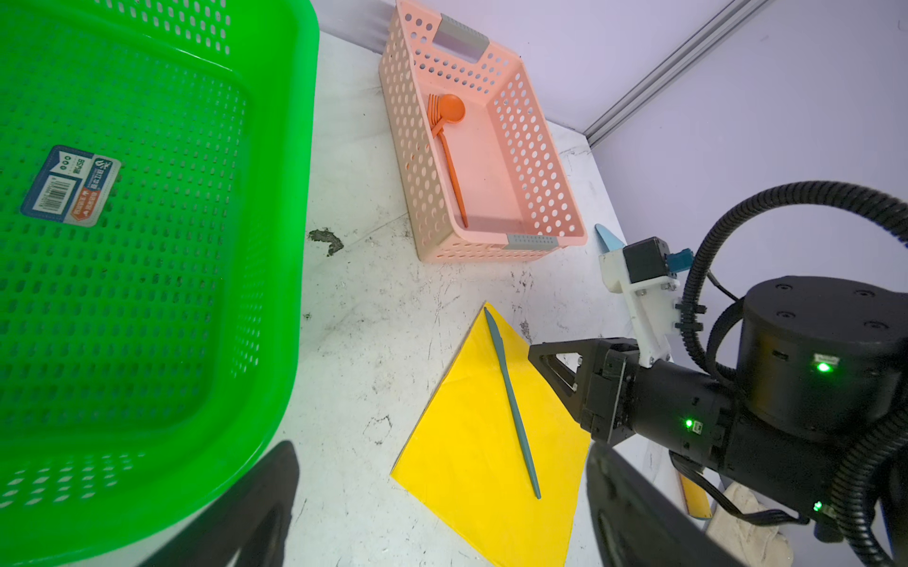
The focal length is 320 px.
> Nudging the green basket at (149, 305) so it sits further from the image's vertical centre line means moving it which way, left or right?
left
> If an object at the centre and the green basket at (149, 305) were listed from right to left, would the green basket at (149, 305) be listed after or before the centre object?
after
